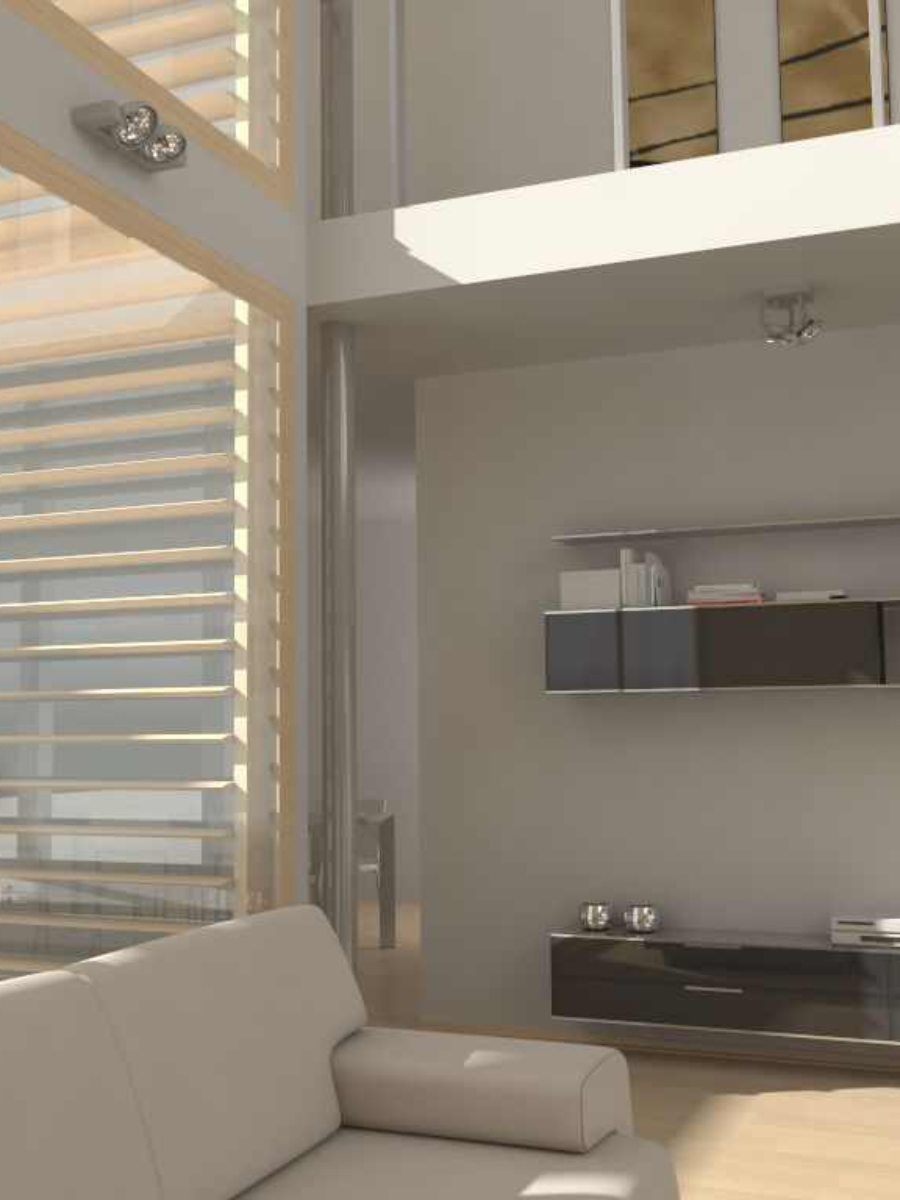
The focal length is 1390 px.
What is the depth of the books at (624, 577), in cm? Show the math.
Edges: (624, 548), (622, 607)
True span ≈ 22.6 cm
Span in pixels = √((624 − 622)² + (607 − 548)²) = 59 px
Depth = focal length × true span / span in pixels = 1390 × 22.6 / 59 = 532.4 cm
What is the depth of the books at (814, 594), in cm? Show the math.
Edges: (775, 596), (846, 595)
True span ≈ 25.8 cm
Span in pixels = √((846 − 775)² + (596 − 595)²) = 71 px
Depth = focal length × true span / span in pixels = 1390 × 25.8 / 71 = 505.1 cm
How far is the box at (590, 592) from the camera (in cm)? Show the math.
Edges: (560, 590), (620, 589)
True span ≈ 23.1 cm
Span in pixels = √((620 − 560)² + (590 − 589)²) = 60 px
Depth = focal length × true span / span in pixels = 1390 × 23.1 / 60 = 535.2 cm
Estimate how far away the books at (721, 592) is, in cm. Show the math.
Edges: (688, 594), (762, 592)
True span ≈ 27.5 cm
Span in pixels = √((762 − 688)² + (594 − 592)²) = 74 px
Depth = focal length × true span / span in pixels = 1390 × 27.5 / 74 = 516.6 cm
